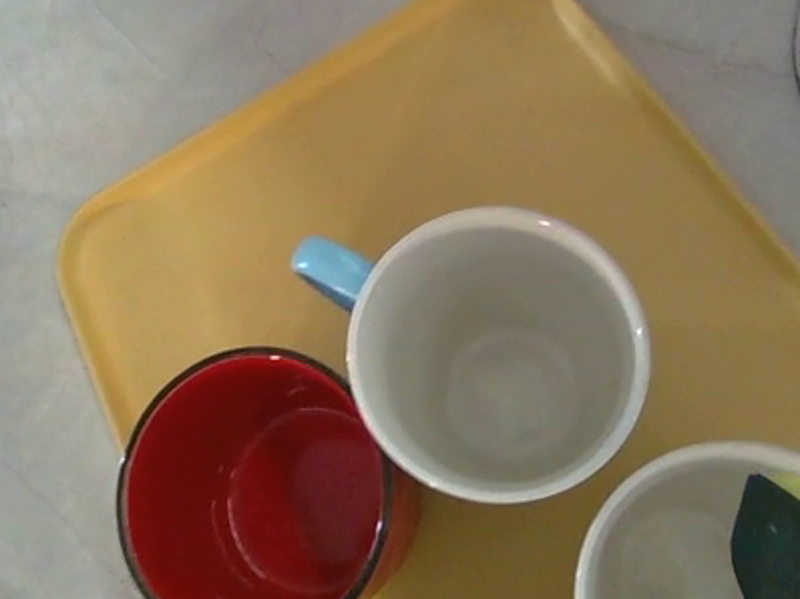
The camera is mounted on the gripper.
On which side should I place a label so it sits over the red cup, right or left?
Left.
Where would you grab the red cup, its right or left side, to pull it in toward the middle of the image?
Right.
